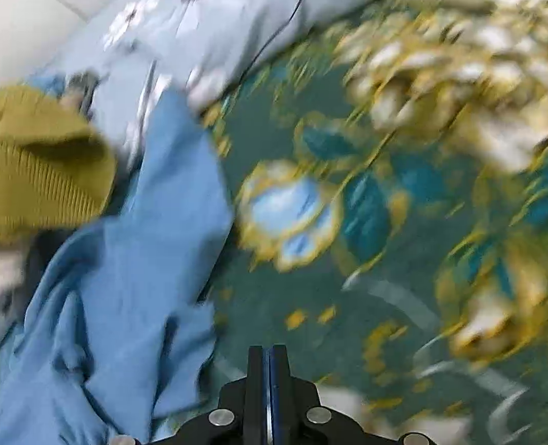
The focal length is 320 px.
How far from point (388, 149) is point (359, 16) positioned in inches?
6.88

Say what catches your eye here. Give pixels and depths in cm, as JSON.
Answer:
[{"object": "sweater", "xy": [21, 178], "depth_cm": 26.0}, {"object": "light blue trousers", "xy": [118, 280], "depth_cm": 27.2}, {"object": "bedspread", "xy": [442, 229], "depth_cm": 17.4}]

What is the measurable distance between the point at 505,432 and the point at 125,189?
0.400 metres

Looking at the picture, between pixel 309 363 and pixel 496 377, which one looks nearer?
pixel 496 377

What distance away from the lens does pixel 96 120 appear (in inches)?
13.67

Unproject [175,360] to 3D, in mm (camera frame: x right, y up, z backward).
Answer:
(-75, -102, -214)

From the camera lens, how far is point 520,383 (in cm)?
12.0

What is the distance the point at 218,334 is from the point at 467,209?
7.49 inches

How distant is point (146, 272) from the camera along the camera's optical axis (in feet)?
0.824

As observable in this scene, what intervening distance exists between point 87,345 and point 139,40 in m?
0.398

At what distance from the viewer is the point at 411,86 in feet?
0.710

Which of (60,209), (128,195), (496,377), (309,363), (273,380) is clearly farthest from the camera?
(128,195)

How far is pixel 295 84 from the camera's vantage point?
269 millimetres

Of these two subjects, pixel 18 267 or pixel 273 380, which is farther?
pixel 18 267

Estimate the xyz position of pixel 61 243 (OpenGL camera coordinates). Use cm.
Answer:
(-26.8, -1.7, -33.5)

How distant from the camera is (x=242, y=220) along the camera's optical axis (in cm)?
24.3

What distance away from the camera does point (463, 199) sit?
6.83 inches

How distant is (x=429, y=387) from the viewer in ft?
0.475
